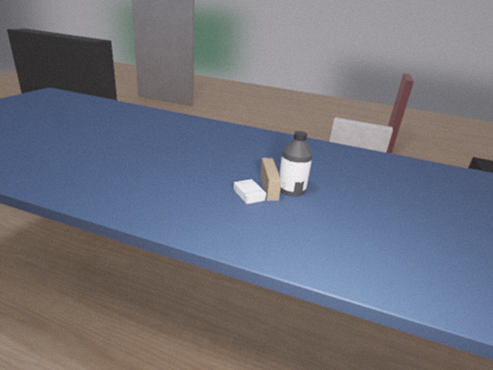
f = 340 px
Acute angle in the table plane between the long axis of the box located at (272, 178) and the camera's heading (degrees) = 8
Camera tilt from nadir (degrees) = 62
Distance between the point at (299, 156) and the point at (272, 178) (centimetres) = 8
